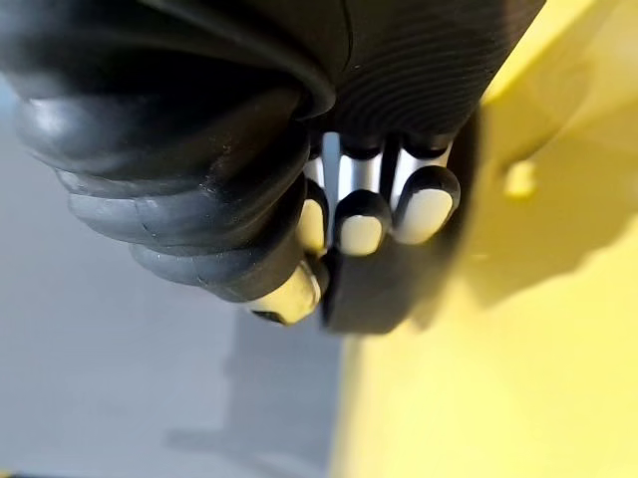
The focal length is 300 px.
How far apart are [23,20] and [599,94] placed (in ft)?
0.580

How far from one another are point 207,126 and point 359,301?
11.5 cm

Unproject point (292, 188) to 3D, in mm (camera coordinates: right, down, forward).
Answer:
(-5, -16, 77)

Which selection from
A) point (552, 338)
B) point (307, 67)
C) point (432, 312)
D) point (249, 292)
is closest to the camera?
point (307, 67)

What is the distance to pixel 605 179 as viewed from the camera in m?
0.112

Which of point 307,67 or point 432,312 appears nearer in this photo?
point 307,67

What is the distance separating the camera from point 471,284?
16.0 centimetres

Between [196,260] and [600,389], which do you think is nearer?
[196,260]

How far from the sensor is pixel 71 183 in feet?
0.180

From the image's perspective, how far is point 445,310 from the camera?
17.2 centimetres

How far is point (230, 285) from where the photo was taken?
7.2cm

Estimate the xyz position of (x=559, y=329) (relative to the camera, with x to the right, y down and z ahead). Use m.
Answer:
(0.094, 0.030, 0.114)

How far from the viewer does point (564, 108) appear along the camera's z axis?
13.1cm

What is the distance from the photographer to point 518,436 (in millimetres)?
119

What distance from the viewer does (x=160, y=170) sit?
0.159 feet

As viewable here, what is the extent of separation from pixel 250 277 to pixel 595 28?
0.545 ft

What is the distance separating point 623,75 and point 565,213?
55 mm

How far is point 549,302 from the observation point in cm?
12.0

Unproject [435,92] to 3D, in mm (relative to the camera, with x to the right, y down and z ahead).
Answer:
(32, -41, 77)

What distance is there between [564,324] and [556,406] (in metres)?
0.030

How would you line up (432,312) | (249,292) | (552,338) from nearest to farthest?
(249,292) → (552,338) → (432,312)

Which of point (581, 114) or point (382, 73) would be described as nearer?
point (382, 73)

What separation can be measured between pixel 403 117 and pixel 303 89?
0.039 metres
